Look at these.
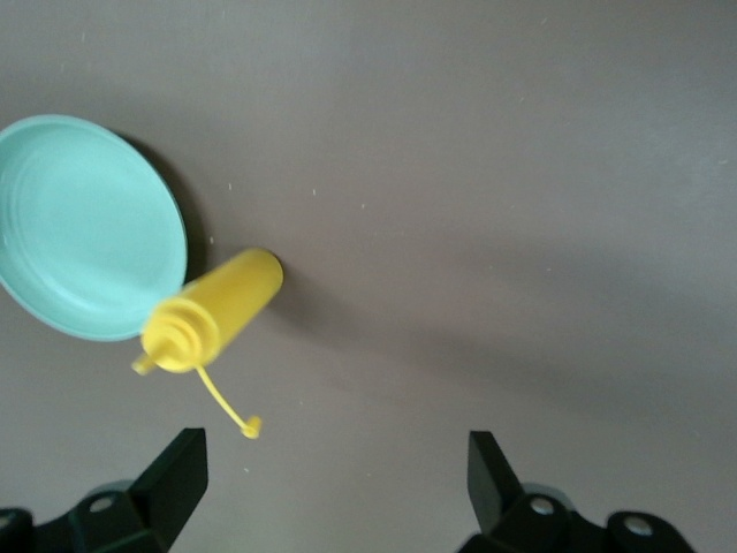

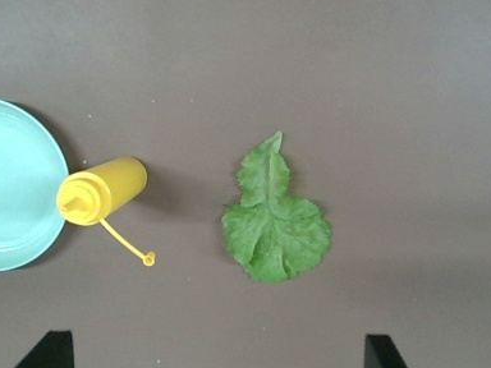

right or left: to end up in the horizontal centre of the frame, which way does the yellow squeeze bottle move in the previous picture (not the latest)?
right
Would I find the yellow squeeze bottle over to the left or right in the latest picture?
left
